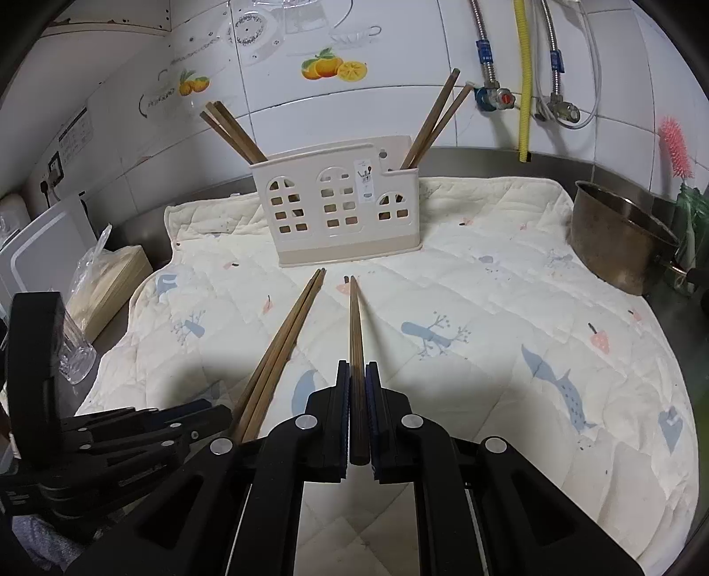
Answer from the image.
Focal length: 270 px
> Which one is deeper in the image, the cream quilted mat near (509, 319) or pixel (473, 185)? Tell me briefly.
Pixel (473, 185), by depth.
> I wonder if pixel (576, 373) is further away from the camera than pixel (425, 455). Reply YES or NO.
YES
> does pixel (247, 223) sit closer to the lens than pixel (389, 184) does
Reply YES or NO.
NO
> i need the depth for pixel (461, 182)
Answer in a sentence.
It's roughly 38.6 centimetres from the lens.
> Could you work out the distance between the cream quilted mat near (509, 319) and pixel (247, 223)? Tell me briefly.
roughly 40.9 centimetres
> How far back from the lens is pixel (422, 83)? Tell me briefly.
Roughly 31.5 centimetres.
> How much is the distance from pixel (461, 182) to pixel (473, 185)? Tell me briefly.
Looks like 2.0 centimetres.
> How far is pixel (422, 83) away from pixel (389, 184)? Answer in a sentence.
They're about 22.0 centimetres apart.
